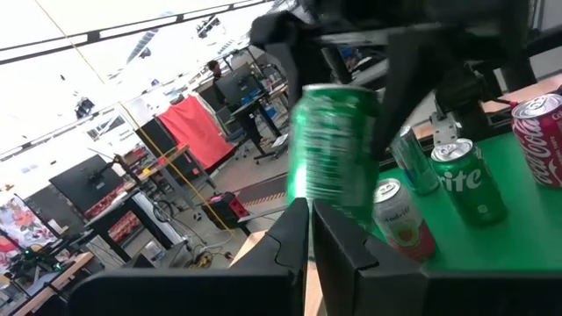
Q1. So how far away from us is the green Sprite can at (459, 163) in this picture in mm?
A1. around 385 mm

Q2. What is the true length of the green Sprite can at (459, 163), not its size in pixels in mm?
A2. around 132 mm

